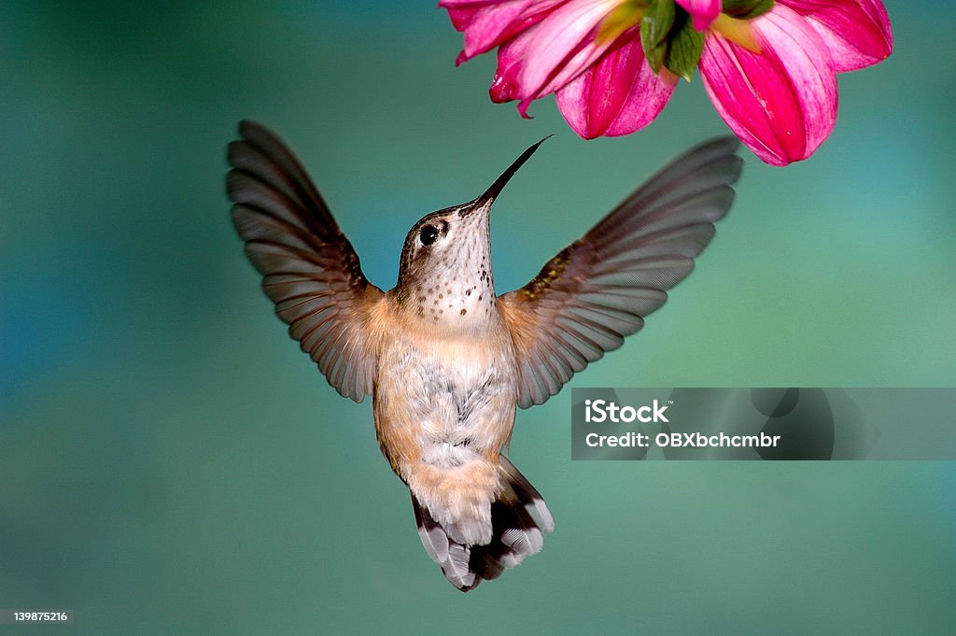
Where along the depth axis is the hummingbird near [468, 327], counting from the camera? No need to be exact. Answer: about 25 cm
